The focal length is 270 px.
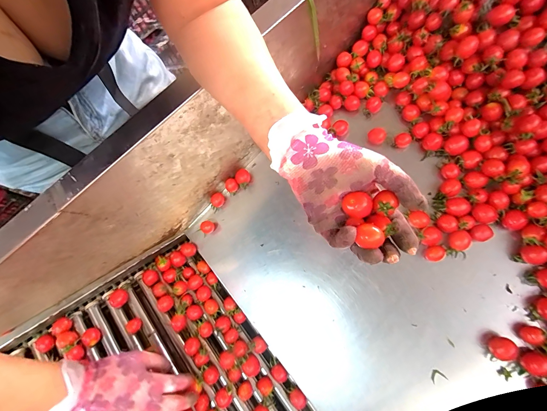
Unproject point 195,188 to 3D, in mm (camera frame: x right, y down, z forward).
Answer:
(-141, -31, 492)

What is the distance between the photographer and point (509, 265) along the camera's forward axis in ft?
1.31

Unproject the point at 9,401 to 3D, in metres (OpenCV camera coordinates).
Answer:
(-0.266, 0.197, 0.272)

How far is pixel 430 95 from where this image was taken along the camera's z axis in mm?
438

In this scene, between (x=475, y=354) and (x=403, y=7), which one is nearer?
(x=475, y=354)

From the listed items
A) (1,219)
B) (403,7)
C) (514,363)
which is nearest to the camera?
(514,363)

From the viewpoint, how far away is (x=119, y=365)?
37.5 centimetres

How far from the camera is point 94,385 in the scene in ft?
1.15

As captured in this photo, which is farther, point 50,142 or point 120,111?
point 120,111

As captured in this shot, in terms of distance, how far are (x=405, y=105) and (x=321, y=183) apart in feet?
1.01

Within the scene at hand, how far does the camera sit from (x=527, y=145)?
1.251 ft

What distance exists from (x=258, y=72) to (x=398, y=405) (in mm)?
498

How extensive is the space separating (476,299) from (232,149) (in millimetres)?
453

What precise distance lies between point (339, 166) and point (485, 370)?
0.38 meters

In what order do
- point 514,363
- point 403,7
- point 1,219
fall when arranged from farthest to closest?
point 1,219, point 403,7, point 514,363

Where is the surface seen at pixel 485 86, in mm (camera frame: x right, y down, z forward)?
(330, -185, 421)

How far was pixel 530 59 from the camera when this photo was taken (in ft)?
1.30

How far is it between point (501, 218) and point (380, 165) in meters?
0.29

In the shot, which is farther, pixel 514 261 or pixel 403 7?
pixel 403 7

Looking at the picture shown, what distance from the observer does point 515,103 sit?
1.265ft

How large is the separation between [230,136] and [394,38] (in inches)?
12.78

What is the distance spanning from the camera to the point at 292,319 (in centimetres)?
47.0

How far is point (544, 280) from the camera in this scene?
368 millimetres
